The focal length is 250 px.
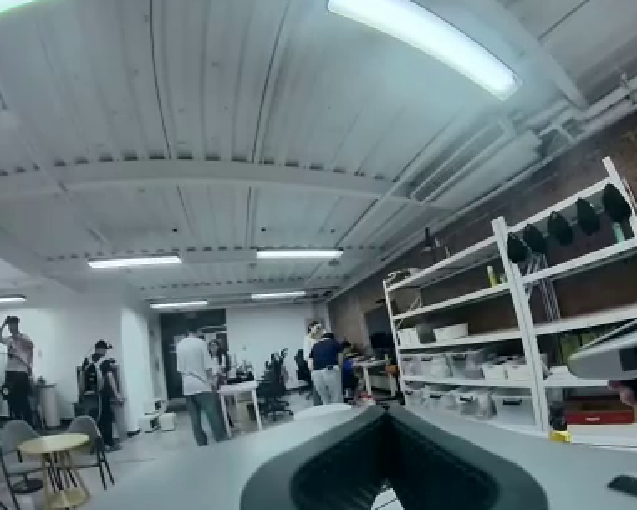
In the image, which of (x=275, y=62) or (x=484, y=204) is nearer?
(x=275, y=62)

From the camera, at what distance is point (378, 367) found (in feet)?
14.826

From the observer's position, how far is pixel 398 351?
3.233 meters

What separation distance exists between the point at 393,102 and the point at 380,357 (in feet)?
14.008

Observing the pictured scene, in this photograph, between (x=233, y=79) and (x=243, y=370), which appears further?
(x=243, y=370)

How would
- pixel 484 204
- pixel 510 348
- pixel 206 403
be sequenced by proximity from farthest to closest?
pixel 206 403, pixel 484 204, pixel 510 348

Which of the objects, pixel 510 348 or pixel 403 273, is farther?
pixel 403 273

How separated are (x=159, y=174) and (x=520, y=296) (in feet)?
10.281

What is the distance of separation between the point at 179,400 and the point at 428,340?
6.397 meters

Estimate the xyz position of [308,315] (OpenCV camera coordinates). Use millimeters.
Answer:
(-280, 1497, 6278)

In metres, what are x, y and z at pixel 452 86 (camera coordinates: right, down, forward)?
(0.935, -1.339, 1.585)

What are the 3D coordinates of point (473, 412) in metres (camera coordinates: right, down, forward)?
(1.467, 1.556, 1.858)

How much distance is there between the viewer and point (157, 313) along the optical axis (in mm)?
6304

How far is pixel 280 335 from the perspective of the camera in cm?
594.8

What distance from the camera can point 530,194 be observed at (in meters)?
1.968

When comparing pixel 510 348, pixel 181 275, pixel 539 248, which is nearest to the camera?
pixel 539 248

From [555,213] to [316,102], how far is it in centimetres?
191.6

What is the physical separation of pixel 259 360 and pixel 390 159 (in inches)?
201.83

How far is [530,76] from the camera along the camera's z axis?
51.78 inches

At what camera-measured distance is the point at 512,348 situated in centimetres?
199.4

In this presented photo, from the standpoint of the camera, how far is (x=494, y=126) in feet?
5.562

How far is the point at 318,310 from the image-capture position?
6381mm

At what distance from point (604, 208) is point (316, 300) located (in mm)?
6009
